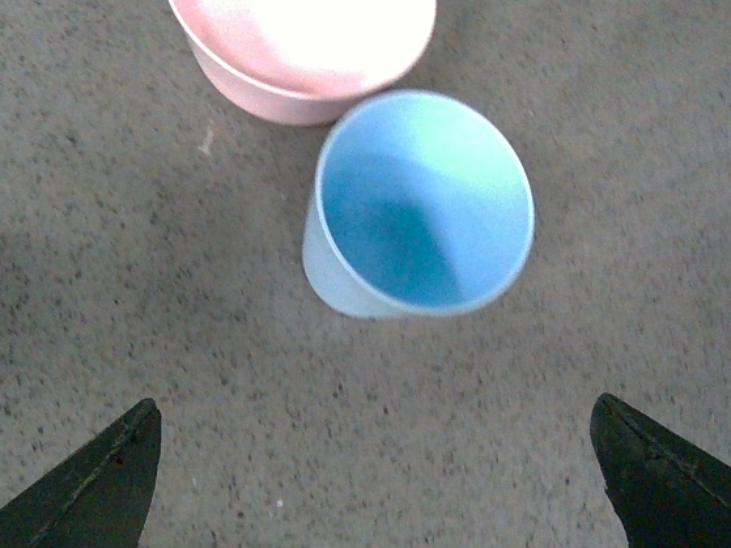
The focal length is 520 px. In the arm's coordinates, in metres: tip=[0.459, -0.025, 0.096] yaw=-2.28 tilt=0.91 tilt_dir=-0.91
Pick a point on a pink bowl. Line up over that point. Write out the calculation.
Pink bowl: pixel (294, 46)
Spot straight below the gripper: (269, 451)
Offset right in the picture: about -0.003 m
Offset up in the picture: about 0.191 m
Picture right, in the arm's axes = (cos(yaw), sin(yaw)) = (cos(-2.28), sin(-2.28)) = (-0.651, -0.759)
Picture up, in the arm's axes = (-sin(yaw), cos(yaw)) = (0.759, -0.651)
Move = offset right * picture right + offset up * picture up = -0.003 * (-0.651, -0.759) + 0.191 * (0.759, -0.651) = (0.147, -0.122) m
Goal = tip + move = (0.459, -0.025) + (0.147, -0.122) = (0.606, -0.147) m
Length of the move = sqrt(0.147^2 + (-0.122)^2) = 0.191 m
Lined up before the move (within 0.02 m)? 0.191 >= 0.02, so no
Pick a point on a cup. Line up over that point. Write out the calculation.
Cup: pixel (404, 258)
Spot straight below the gripper: (269, 451)
Offset right in the picture: about 0.056 m
Offset up in the picture: about 0.089 m
Picture right, in the arm's axes = (cos(yaw), sin(yaw)) = (cos(-2.28), sin(-2.28)) = (-0.651, -0.759)
Picture up, in the arm's axes = (-sin(yaw), cos(yaw)) = (0.759, -0.651)
Move = offset right * picture right + offset up * picture up = 0.056 * (-0.651, -0.759) + 0.089 * (0.759, -0.651) = (0.031, -0.100) m
Goal = tip + move = (0.459, -0.025) + (0.031, -0.100) = (0.490, -0.125) m
Length of the move = sqrt(0.031^2 + (-0.100)^2) = 0.105 m
Lined up before the move (within 0.02 m)? 0.105 >= 0.02, so no
